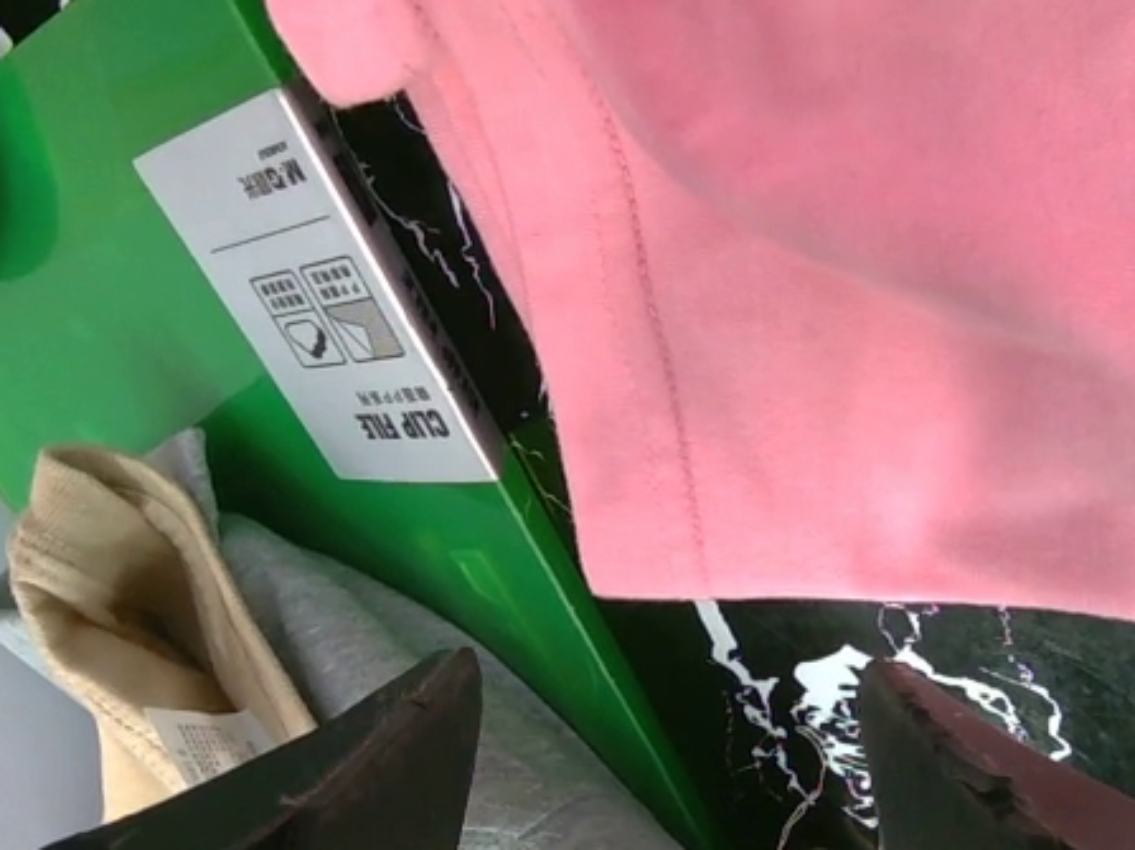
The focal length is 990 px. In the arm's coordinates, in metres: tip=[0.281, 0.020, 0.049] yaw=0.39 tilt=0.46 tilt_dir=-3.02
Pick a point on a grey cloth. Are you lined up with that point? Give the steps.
Grey cloth: pixel (552, 818)
Going straight down, the gripper lands at: (741, 566)
Gap right in the image: about -0.025 m
Gap up in the image: about -0.055 m
Image right, in the arm's axes = (cos(yaw), sin(yaw)) = (cos(0.39), sin(0.39)) = (0.925, 0.380)
Image up, in the arm's axes = (-sin(yaw), cos(yaw)) = (-0.380, 0.925)
Move = gap right * image right + gap up * image up = -0.025 * (0.925, 0.380) + (-0.055) * (-0.380, 0.925) = (-0.002, -0.060) m
Target = tip + move = (0.281, 0.020) + (-0.002, -0.060) = (0.279, -0.040) m
Length of the move = sqrt((-0.002)^2 + (-0.060)^2) = 0.060 m
Lined up (within 0.02 m)? 0.060 >= 0.02, so no
